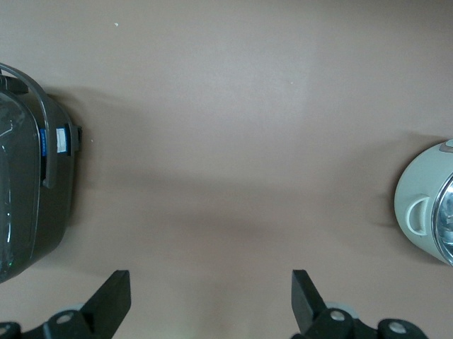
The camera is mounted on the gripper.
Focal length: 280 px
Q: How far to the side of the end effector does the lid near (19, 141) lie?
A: Left by 12.6 inches
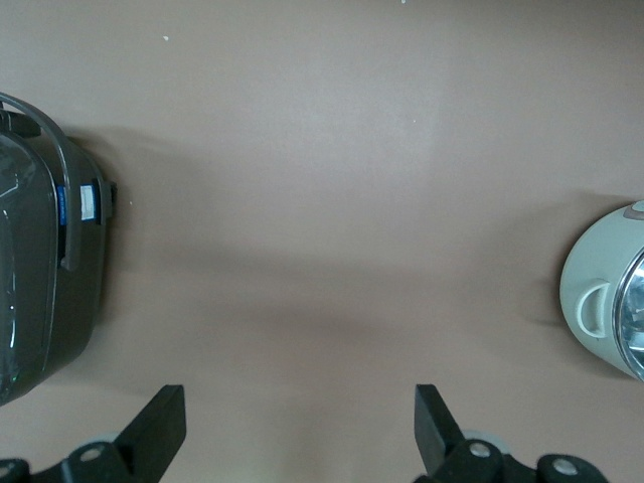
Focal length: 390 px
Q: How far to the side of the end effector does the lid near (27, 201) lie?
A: Left by 12.7 inches
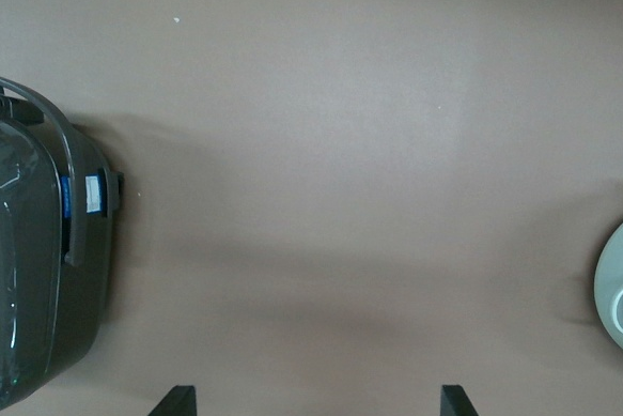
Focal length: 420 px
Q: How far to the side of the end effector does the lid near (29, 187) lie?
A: Left by 12.7 inches
